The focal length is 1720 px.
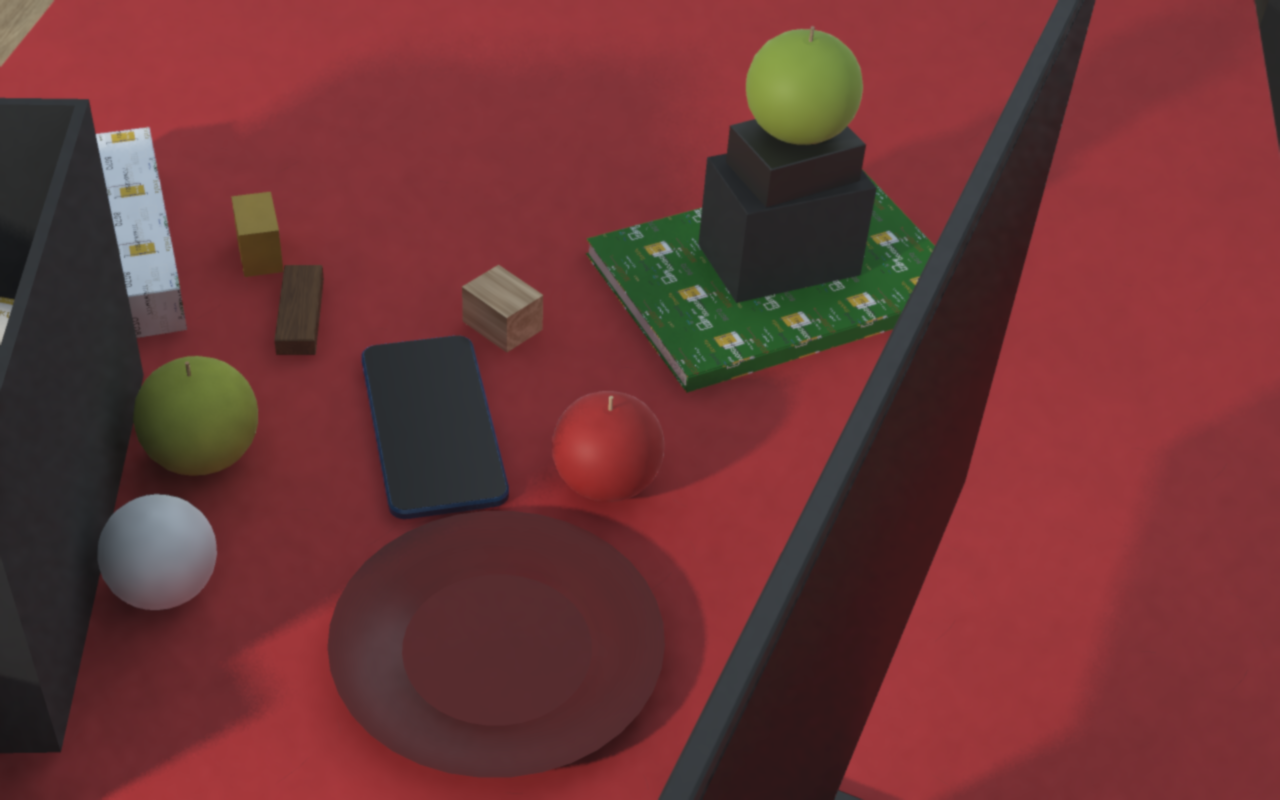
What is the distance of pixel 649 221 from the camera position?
1.303 meters

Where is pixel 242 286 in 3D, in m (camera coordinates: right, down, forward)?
(-0.282, -0.081, 1.224)

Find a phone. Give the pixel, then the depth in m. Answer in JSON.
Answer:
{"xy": [433, 427], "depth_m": 1.121}

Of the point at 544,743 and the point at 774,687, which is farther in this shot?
the point at 544,743

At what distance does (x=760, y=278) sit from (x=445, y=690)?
392 millimetres

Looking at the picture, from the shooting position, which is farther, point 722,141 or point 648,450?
point 722,141

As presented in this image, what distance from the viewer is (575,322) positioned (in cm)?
121.5

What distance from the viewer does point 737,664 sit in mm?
453

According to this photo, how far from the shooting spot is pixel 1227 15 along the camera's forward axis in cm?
156.6

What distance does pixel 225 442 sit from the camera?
3.463ft

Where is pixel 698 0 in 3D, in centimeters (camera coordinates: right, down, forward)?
(5.2, -35.6, 153.5)

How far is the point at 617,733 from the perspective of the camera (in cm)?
94.9

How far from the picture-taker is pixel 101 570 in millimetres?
983

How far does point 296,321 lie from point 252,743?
335 millimetres

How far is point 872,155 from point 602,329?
12.12 inches

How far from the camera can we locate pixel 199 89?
139.4 cm

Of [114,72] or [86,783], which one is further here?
[114,72]

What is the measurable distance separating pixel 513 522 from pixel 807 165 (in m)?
0.317

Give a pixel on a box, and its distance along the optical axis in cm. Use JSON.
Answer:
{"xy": [142, 231], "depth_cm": 120.1}
